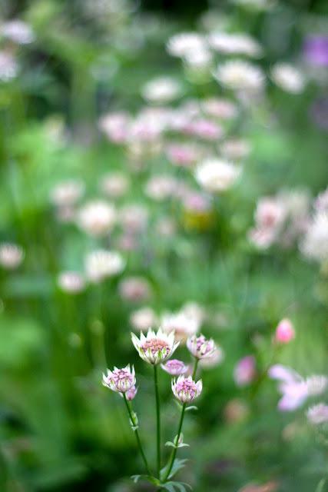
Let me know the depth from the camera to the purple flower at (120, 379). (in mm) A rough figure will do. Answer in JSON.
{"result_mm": 586}
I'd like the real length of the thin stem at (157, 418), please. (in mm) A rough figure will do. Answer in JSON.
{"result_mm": 67}
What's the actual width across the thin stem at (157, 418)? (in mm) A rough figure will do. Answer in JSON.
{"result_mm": 2}
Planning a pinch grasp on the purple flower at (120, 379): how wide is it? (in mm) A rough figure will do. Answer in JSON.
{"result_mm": 19}
